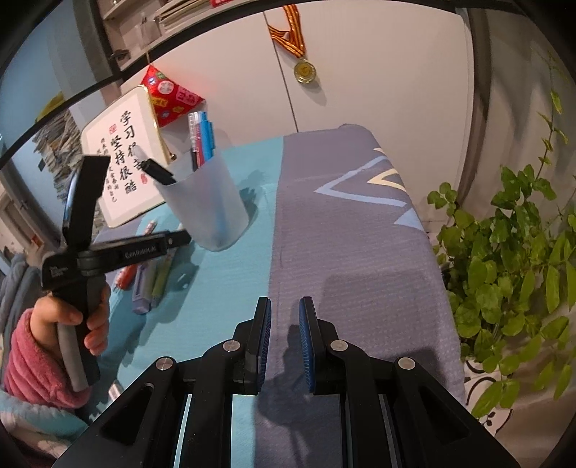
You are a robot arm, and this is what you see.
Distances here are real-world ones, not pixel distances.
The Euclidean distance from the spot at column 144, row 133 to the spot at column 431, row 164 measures 759 mm.
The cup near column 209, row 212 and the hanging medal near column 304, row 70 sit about 457 mm from each other.
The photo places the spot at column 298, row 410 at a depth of 120 mm.
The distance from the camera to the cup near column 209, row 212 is 201 mm.
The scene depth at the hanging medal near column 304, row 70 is 410 mm.
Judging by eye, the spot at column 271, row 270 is 205 mm from the camera.
